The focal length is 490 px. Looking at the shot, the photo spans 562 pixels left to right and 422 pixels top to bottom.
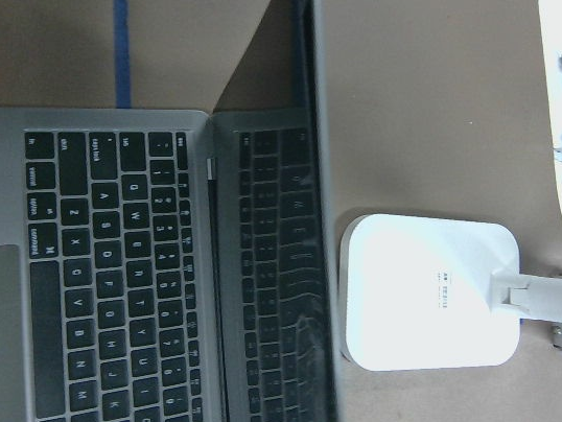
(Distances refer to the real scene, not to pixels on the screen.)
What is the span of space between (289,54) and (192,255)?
7.97 inches

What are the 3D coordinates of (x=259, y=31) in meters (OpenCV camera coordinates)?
(-0.009, -0.077, 0.209)

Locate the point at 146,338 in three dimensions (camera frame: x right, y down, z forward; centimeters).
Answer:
(-8.9, 8.5, 32.5)

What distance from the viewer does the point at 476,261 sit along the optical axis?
41.7cm

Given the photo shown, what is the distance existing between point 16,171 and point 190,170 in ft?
0.360

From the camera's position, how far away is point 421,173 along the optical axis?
1.376 feet

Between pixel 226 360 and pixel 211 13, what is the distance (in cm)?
25.2

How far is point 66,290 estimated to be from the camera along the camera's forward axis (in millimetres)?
309

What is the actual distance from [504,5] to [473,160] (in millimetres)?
161

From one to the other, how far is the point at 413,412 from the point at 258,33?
12.87 inches

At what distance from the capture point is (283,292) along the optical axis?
7.74 inches

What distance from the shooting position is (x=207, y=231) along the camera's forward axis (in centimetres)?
34.5

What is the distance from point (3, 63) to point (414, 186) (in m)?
0.319

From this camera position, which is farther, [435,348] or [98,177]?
[435,348]

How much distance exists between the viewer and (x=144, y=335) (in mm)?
324

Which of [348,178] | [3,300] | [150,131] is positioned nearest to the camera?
[3,300]

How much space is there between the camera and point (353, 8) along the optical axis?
40.6 centimetres

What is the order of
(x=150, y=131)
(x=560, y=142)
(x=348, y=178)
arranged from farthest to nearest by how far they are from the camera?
(x=560, y=142) > (x=348, y=178) > (x=150, y=131)

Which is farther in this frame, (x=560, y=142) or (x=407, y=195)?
(x=560, y=142)

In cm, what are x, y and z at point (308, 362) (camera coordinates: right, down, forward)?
(1.0, 5.3, 16.9)

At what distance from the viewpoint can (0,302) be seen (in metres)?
0.295

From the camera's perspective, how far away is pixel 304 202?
163 mm

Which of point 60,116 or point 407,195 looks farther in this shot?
point 407,195
